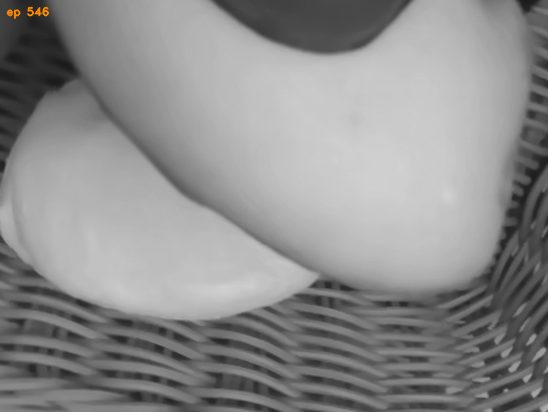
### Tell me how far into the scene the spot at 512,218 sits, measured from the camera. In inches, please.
8.8 in.

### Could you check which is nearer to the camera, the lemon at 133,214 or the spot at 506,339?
The lemon at 133,214.

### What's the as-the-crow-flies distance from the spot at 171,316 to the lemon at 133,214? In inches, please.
1.0 in.

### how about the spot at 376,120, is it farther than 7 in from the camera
No.

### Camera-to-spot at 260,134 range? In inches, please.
3.4 in.

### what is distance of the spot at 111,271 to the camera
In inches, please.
6.5 in.

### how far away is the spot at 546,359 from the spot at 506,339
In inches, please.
0.6 in.

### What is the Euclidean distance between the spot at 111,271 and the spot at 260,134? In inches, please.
3.5 in.

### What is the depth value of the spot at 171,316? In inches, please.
6.8 in.

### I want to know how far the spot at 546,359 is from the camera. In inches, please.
8.0 in.

